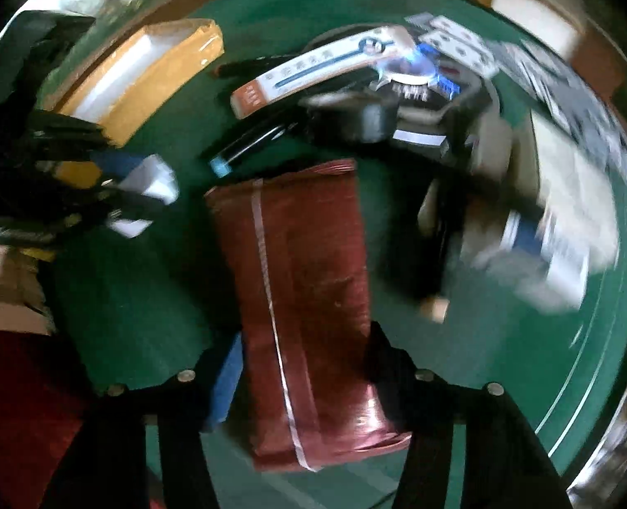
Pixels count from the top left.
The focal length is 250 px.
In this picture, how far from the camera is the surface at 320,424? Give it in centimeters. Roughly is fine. Roughly 10cm.
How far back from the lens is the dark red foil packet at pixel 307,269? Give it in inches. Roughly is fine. Depth: 4in.
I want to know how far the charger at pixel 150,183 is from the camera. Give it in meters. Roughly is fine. Estimated at 0.13m.
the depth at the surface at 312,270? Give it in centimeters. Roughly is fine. I'd estimate 11cm.
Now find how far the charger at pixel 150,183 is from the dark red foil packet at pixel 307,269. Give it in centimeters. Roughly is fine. Roughly 11cm in a straight line.
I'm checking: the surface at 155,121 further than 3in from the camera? Yes
